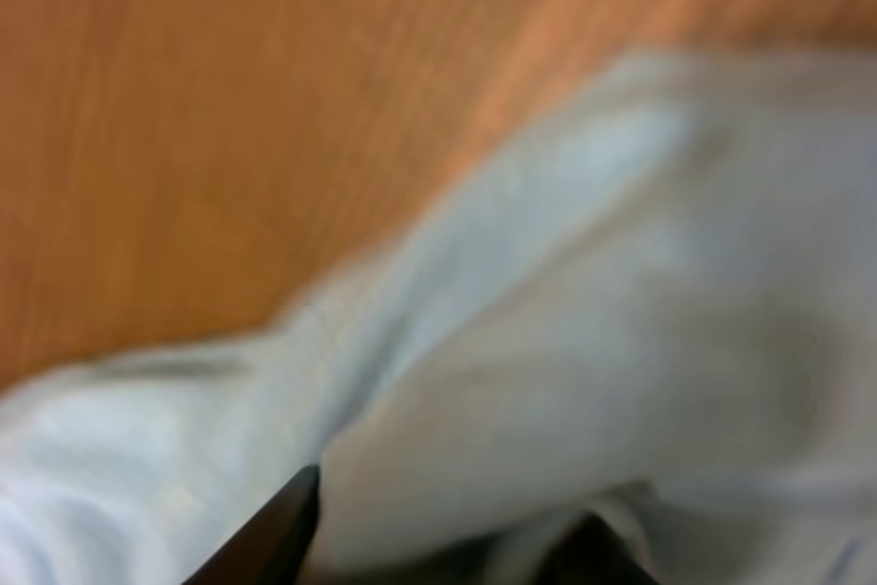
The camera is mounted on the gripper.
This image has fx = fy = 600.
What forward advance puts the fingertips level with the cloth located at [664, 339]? 18 millimeters forward.
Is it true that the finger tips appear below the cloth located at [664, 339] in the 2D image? Yes.
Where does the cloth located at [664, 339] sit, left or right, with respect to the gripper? Should be right.
